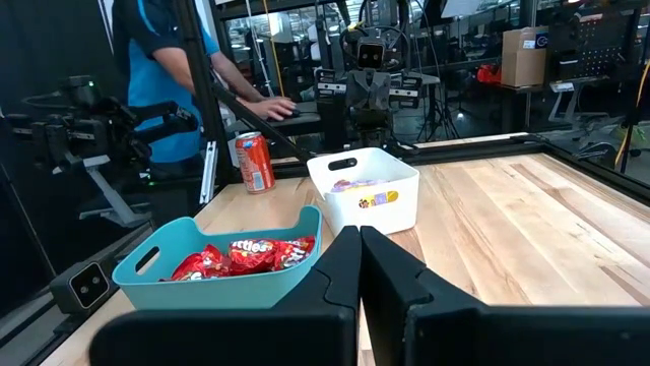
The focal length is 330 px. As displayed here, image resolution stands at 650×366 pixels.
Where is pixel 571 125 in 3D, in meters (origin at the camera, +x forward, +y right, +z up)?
(3.159, 2.323, 0.556)

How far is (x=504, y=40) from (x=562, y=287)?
2567 mm

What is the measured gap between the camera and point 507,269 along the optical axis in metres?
0.372

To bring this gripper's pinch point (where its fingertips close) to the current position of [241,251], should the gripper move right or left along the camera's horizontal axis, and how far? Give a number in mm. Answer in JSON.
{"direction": "left", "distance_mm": 107}

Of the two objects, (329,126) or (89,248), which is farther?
(89,248)

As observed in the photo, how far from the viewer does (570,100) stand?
278.6 centimetres

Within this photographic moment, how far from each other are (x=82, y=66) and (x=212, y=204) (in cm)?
202.7

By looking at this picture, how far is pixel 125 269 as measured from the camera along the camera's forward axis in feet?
1.094

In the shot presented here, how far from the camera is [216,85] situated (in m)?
0.720

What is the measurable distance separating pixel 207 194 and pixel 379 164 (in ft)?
1.237

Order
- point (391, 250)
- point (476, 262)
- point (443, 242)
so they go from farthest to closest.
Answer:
point (443, 242)
point (476, 262)
point (391, 250)

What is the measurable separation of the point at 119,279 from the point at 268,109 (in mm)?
953

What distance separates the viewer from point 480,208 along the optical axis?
51.5cm

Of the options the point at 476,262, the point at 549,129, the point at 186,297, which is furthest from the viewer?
the point at 549,129

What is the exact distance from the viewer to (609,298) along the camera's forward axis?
1.026 ft

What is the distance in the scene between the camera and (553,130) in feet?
11.216

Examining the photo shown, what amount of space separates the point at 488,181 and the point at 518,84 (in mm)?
2004

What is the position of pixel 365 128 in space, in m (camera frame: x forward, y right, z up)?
(0.727, 0.074, 0.120)

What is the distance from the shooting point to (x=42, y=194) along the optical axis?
1.918m

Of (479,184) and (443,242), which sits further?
(479,184)

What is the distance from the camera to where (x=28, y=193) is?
1.854 m

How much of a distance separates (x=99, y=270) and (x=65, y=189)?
2.128 m

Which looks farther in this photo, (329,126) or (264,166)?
(329,126)

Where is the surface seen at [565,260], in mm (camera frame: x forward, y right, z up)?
(374, 268, -89)

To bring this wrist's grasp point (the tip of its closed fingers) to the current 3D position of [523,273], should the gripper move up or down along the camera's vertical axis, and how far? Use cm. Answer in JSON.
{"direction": "down", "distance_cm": 8.2}

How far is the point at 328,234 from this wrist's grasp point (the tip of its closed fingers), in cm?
40.1

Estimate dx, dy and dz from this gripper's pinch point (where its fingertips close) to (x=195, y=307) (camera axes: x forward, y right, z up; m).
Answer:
(0.196, -0.137, -0.098)
